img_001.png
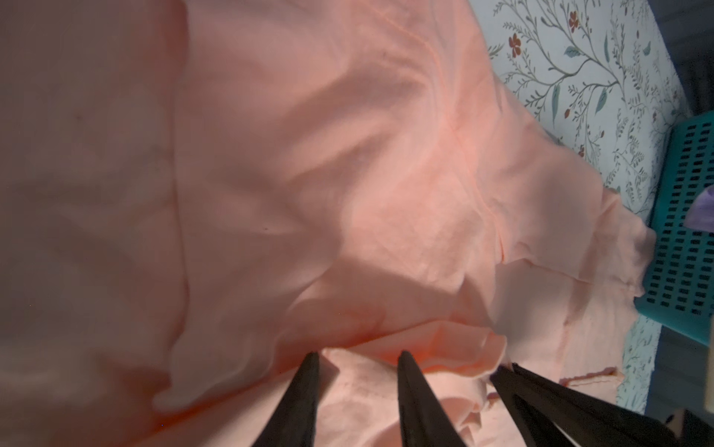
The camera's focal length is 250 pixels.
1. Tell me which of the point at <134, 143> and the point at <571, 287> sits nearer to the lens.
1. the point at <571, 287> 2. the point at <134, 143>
2.
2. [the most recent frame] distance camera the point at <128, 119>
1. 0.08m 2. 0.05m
1.
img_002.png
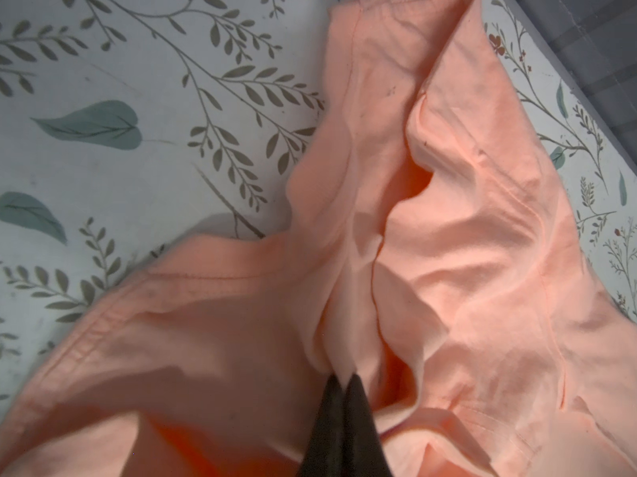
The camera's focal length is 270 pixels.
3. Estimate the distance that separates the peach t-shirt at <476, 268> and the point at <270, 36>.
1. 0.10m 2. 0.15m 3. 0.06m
2.
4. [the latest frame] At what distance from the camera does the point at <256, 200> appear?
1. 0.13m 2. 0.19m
1.
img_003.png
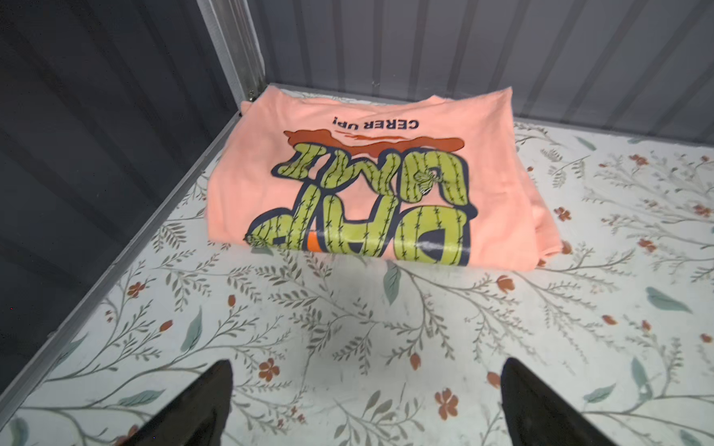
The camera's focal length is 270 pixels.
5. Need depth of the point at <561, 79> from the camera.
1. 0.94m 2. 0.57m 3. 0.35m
3.
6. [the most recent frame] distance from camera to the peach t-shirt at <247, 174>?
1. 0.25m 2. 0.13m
1.
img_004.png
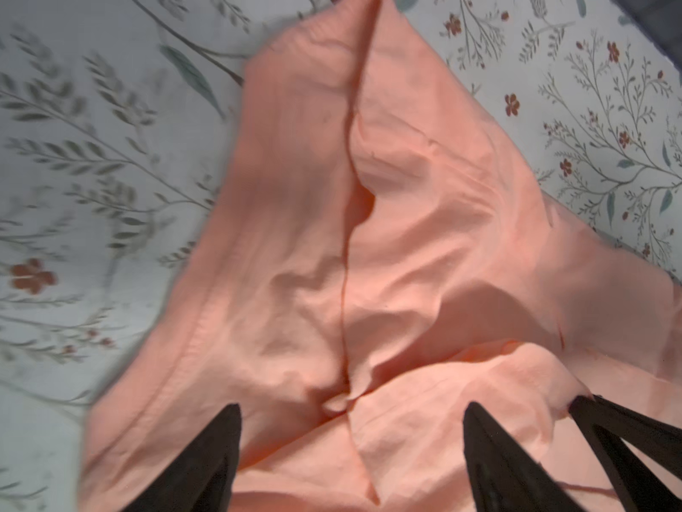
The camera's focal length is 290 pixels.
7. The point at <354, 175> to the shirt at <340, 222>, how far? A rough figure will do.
0.03m
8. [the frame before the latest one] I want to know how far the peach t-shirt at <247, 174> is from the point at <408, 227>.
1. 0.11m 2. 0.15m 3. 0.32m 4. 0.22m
2.
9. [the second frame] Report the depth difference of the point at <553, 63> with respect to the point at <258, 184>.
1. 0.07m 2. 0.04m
1.
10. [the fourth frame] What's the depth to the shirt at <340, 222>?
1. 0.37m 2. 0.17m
2.
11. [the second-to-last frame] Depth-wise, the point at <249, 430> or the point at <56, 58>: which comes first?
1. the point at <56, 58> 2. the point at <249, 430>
2.
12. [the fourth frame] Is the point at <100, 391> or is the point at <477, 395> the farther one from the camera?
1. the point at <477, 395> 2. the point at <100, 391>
1.
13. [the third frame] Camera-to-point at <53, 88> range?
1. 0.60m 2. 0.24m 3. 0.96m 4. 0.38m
2.
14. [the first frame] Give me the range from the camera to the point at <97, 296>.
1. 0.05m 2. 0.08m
2.
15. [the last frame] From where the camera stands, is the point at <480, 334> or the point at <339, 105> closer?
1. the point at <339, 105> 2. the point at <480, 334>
1.
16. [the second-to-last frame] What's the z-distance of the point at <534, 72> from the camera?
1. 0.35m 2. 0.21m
1.
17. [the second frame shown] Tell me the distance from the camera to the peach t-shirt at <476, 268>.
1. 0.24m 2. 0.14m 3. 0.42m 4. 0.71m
2.
